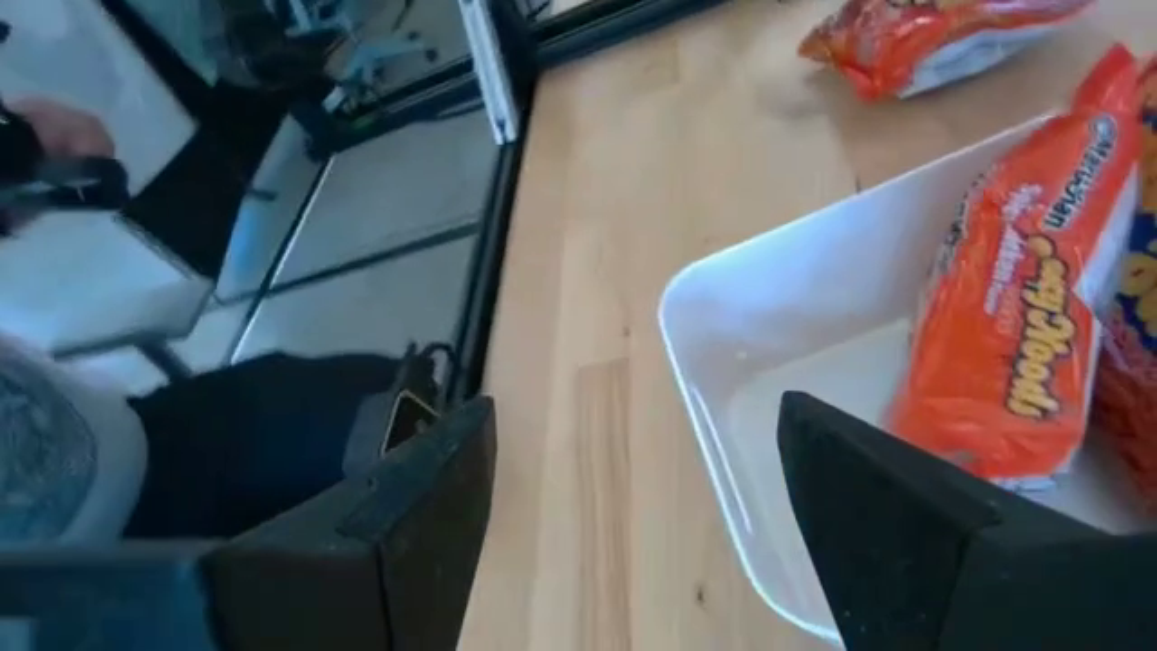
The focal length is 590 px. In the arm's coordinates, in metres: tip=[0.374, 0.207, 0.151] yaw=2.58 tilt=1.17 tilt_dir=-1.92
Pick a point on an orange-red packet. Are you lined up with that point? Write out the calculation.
Orange-red packet: pixel (1016, 326)
Spot straight below the gripper: (794, 641)
Offset right in the image ≈ 0.089 m
Offset up in the image ≈ 0.050 m
Image right, in the arm's axes = (cos(yaw), sin(yaw)) = (cos(2.58), sin(2.58)) = (-0.846, 0.533)
Image up, in the arm's axes = (-sin(yaw), cos(yaw)) = (-0.533, -0.846)
Move = offset right * image right + offset up * image up = 0.089 * (-0.846, 0.533) + 0.050 * (-0.533, -0.846) = (-0.102, 0.005) m
New position = tip + move = (0.374, 0.207) + (-0.102, 0.005) = (0.272, 0.212) m
Distance to move = sqrt((-0.102)^2 + 0.005^2) = 0.102 m
Lined up (within 0.02 m)? 0.102 >= 0.02, so no
